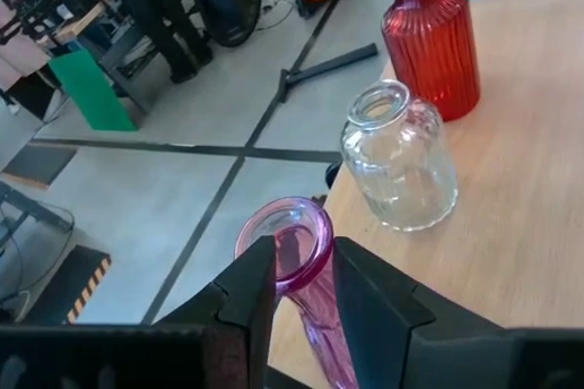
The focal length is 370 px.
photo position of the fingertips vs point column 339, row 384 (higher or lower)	higher
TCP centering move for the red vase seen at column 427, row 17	4 inches right, then 3 inches up
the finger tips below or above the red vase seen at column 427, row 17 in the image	below
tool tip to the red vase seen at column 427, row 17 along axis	7 inches
